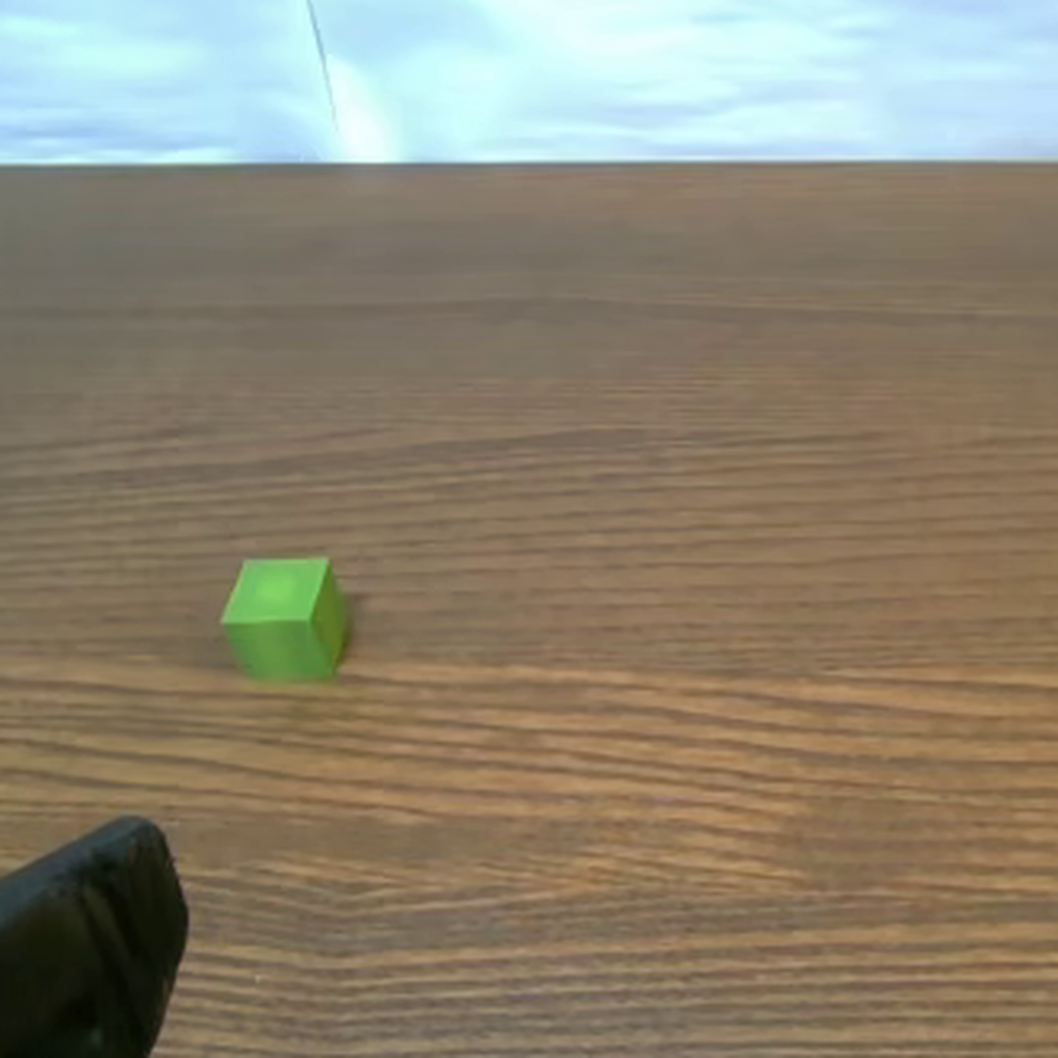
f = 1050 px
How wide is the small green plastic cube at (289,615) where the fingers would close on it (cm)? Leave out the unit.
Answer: 3.5
